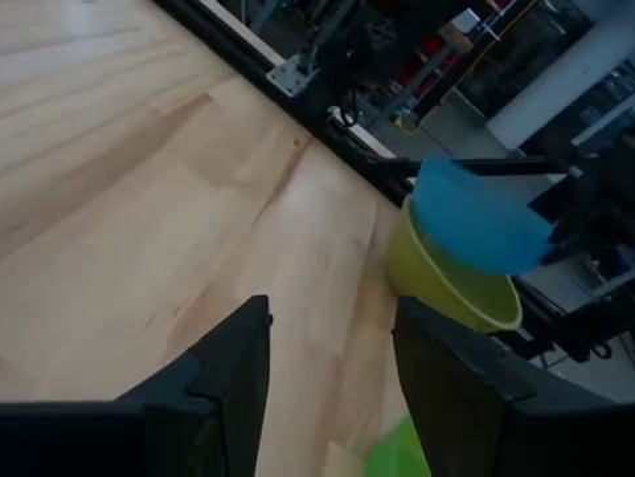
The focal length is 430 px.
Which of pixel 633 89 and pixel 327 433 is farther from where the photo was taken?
pixel 633 89

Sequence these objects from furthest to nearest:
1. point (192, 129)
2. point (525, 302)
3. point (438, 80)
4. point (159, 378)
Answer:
point (438, 80), point (525, 302), point (192, 129), point (159, 378)

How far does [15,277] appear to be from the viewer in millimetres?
245

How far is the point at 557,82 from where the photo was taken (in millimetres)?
4836

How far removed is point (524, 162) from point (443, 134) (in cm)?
409.9

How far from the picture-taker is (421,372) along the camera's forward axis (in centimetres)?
8.6

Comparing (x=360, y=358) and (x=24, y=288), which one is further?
(x=360, y=358)

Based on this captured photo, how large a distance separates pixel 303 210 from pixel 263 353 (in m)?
0.41

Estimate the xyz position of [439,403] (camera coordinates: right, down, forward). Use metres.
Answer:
(0.022, 0.030, 0.078)

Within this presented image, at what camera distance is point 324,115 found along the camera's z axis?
0.65m

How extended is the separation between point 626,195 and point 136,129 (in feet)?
1.41

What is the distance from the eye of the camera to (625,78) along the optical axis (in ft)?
15.43

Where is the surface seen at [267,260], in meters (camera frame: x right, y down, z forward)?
(-0.048, 0.021, 0.406)

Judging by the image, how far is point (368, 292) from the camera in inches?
18.98

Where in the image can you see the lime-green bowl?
(453, 284)

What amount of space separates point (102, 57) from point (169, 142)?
122 millimetres

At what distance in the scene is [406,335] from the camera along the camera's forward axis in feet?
0.31

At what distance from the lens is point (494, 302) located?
0.52 meters
